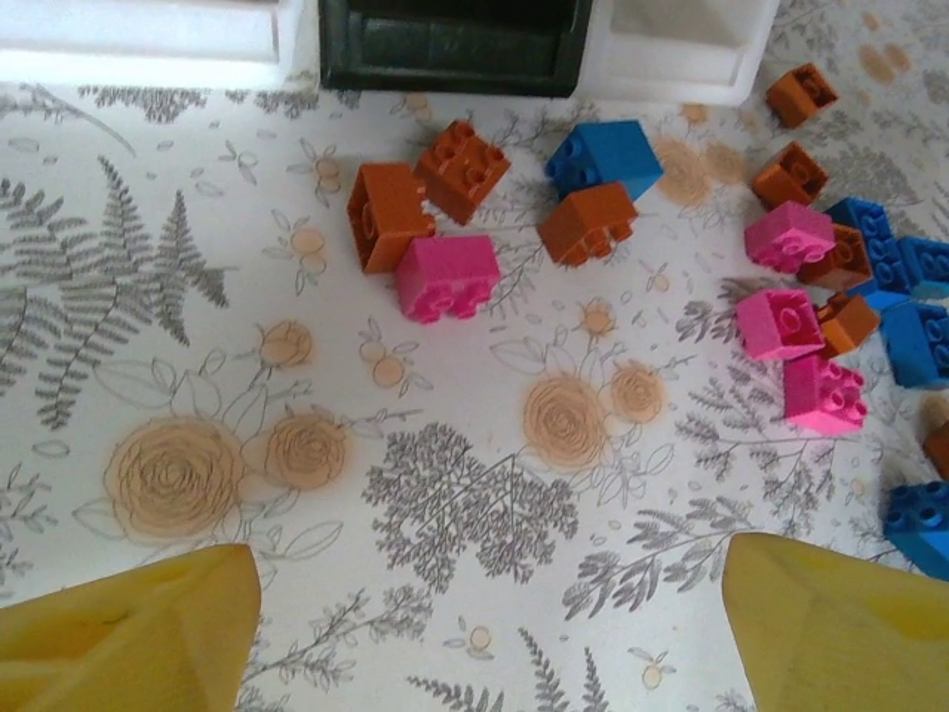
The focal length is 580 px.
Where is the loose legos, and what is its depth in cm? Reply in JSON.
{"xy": [445, 276], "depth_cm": 21.1}
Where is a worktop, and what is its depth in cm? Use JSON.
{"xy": [445, 505], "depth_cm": 21.5}
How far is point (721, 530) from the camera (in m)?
0.26
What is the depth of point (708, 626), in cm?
23.8
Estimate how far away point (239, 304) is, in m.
0.21
